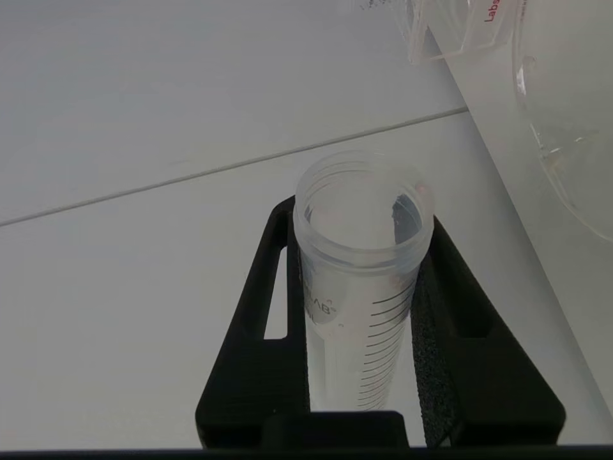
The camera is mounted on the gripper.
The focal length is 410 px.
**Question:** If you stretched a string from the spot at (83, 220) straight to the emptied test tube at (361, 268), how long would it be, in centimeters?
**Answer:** roughly 41.6 cm

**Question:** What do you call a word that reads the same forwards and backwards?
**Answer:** A palindrome

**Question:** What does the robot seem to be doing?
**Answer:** It seems to be gripping an open clear plastic tube to move or place it.

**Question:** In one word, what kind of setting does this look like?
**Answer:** Laboratory

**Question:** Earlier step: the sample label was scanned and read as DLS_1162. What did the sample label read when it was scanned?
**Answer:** DLS_1162

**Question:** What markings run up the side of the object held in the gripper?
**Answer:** Dark horizontal graduation lines

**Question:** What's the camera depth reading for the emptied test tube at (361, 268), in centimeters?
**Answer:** roughly 9.5 cm

